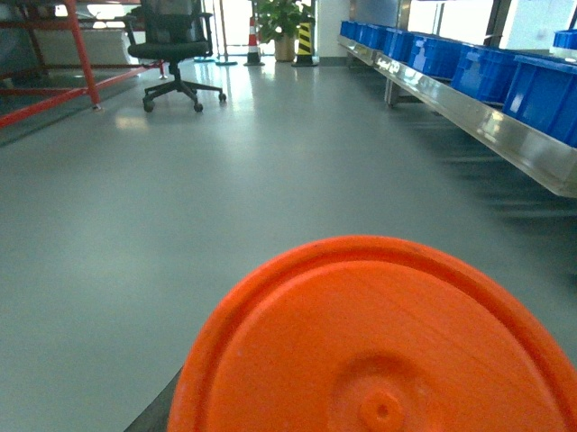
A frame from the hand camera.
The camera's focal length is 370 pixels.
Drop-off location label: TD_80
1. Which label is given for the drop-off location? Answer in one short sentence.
The drop-off location label is TD_80.
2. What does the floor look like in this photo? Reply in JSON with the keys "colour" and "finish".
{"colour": "grey", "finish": "smooth and slightly shiny"}
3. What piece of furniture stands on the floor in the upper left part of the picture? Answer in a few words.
A swivel office chair
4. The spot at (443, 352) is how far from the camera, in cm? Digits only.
7.5
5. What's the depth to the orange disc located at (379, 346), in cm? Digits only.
7.6
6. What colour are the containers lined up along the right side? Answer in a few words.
Blue
